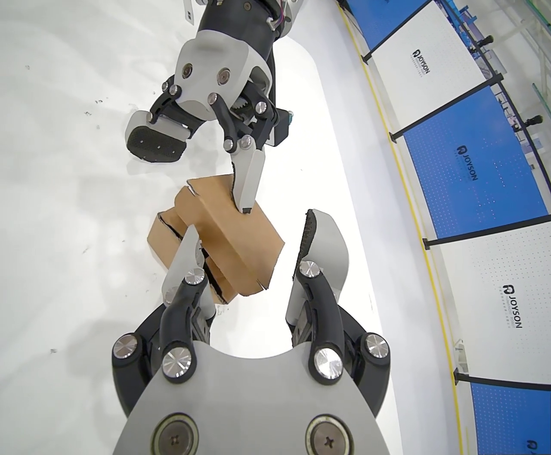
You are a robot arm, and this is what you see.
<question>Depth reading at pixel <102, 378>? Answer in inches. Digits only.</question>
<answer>6.4</answer>
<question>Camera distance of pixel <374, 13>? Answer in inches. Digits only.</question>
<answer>96.8</answer>
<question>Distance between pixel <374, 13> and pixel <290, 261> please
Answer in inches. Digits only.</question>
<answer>148.2</answer>
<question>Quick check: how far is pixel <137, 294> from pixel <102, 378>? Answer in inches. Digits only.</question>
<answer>2.7</answer>
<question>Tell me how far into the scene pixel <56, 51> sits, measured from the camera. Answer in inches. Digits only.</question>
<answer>8.2</answer>
